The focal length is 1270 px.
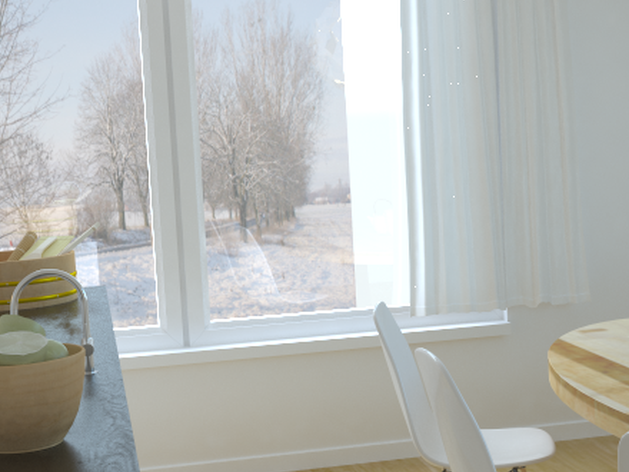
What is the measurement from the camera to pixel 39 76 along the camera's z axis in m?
5.07

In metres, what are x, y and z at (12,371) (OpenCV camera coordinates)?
(-0.44, 0.20, 1.89)

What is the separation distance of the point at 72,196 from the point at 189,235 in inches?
19.3

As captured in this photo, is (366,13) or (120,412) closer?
(120,412)

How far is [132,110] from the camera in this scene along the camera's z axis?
5.15m

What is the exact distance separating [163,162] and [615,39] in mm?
2000

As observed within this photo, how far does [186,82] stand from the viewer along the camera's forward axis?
514 centimetres

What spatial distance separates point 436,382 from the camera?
9.22ft

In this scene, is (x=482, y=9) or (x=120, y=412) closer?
(x=120, y=412)

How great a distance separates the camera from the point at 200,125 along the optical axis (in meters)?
5.20

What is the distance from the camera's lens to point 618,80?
5.41 meters

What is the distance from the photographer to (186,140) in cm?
516

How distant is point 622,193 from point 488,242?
0.70m

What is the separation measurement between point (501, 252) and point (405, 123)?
67 centimetres

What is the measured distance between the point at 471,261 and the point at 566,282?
17.9 inches

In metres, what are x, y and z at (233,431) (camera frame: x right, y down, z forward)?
(-0.33, 0.80, 5.23)

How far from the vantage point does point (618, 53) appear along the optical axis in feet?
17.7

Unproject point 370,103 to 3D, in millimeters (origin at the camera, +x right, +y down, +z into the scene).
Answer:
(239, -557, 5321)

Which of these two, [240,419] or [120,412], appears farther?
[240,419]

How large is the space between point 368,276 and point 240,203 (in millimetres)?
626

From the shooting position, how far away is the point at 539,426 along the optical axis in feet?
17.9
